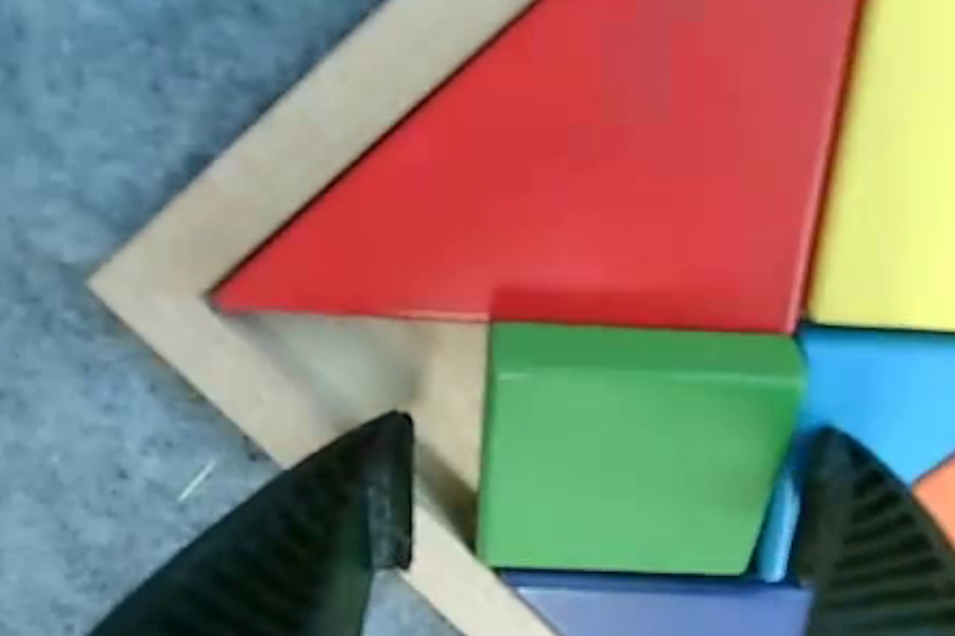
**Question:** Which has less clearance from the photo's top edge, the red triangle or the green block @ <639, 440>?
**Answer:** the red triangle

**Question:** Sweeping your gaze down the frame from its upper edge, which would you notice first, the green block @ <639, 440> or the red triangle?
**Answer:** the red triangle

